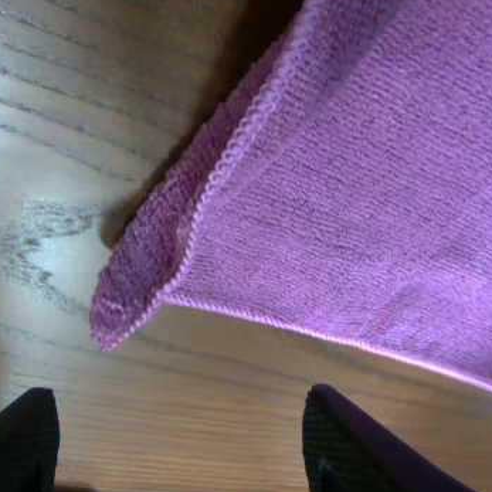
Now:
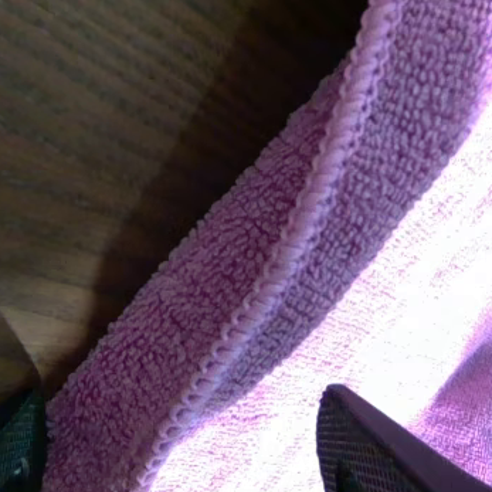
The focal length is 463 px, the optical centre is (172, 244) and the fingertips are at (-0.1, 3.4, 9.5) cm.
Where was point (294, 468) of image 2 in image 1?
[402, 328]
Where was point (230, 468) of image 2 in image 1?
[320, 291]
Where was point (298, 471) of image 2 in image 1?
[408, 335]
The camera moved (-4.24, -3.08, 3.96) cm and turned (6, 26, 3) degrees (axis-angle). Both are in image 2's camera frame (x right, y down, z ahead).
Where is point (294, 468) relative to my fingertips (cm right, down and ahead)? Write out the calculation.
In image 1: (402, 328)
Lens distortion: small
Without the rotation = (402, 328) rotated by (-6, -26, -3) degrees = (182, 362)
Parallax in x = 182 - 294 = -112 px
Pixels from centre = 182 - 172 = 10 px
Depth = (focal length · move right - pixels from centre · move ahead) / parallax = (463 · (-4.24) - 10 · 3.96) / (-112) = (-1963.12 - 39.6) / (-112) = -2002.72 / (-112) = 17.9 cm
Right of the camera = (x - centre x) · depth / focal length = (294 - 172) · 17.9 / 463 = 4.7 cm
Down from the camera = (y - centre y) · depth / focal length = (468 - 244) · 17.9 / 463 = 8.7 cm
From the fingertips = (right, down, depth) - fingertips = (4.7, 8.7, 17.9) - (-0.1, 3.4, 9.5) = (4.8, 5.3, 8.4) cm
Between the fingers? no
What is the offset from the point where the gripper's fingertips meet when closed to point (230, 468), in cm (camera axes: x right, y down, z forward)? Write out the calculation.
In image 1: (320, 291)
Lens distortion: small
Without the rotation = (320, 291) rotated by (-6, -26, -3) degrees = (109, 336)
Parallax in y = 336 - 468 = -132 px
Pixels from centre = 336 - 244 = 92 px
Depth = (focal length · move down - pixels from centre · move ahead) / parallax = (463 · (-3.08) - 92 · 3.96) / (-132) = (-1426.04 - 364.32) / (-132) = -1790.36 / (-132) = 13.6 cm
Right of the camera = (x - centre x) · depth / focal length = (230 - 172) · 13.6 / 463 = 1.7 cm
Down from the camera = (y - centre y) · depth / focal length = (468 - 244) · 13.6 / 463 = 6.6 cm
From the fingertips = (right, down, depth) - fingertips = (1.7, 6.6, 13.6) - (-0.1, 3.4, 9.5) = (1.8, 3.2, 4.1) cm
Between the fingers? no
